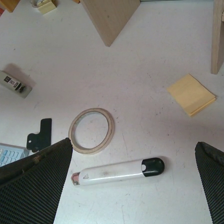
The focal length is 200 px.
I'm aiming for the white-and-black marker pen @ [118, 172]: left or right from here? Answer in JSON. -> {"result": "left"}
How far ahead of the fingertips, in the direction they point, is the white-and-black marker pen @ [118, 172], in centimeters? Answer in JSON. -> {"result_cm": 5.7}
